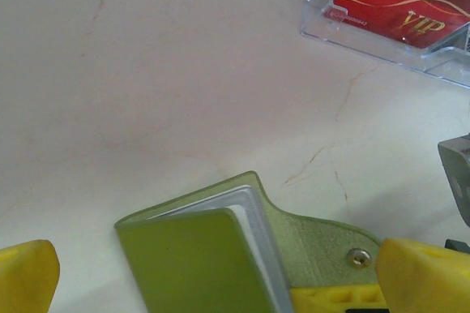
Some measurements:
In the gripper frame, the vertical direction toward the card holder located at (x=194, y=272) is down.
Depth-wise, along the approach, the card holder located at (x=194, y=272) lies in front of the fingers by 30 mm.
